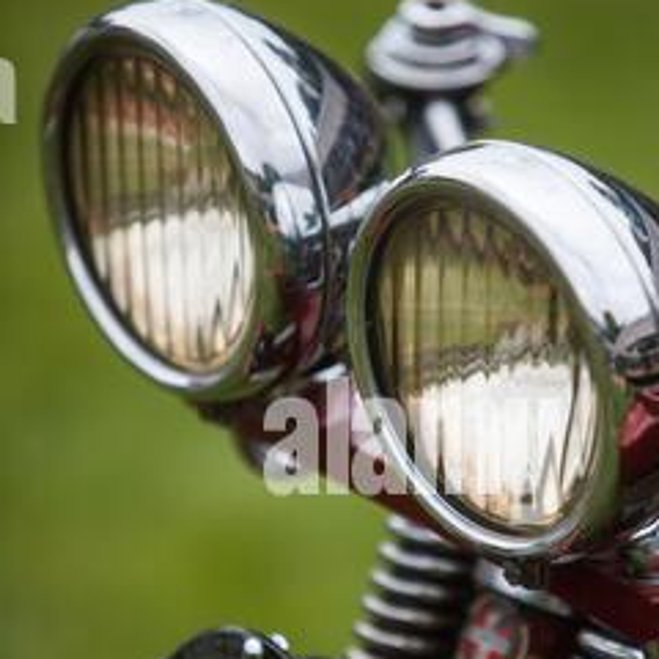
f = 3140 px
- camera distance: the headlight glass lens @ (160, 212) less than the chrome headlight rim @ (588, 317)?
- No
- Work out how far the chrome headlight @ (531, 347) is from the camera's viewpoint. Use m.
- It's 1.21 m away.
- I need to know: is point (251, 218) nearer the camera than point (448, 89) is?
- Yes
